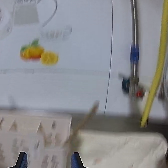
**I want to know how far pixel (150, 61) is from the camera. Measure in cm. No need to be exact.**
~39 centimeters

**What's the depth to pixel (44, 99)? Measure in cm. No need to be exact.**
~41 centimeters

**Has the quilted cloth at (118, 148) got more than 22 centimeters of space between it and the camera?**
yes

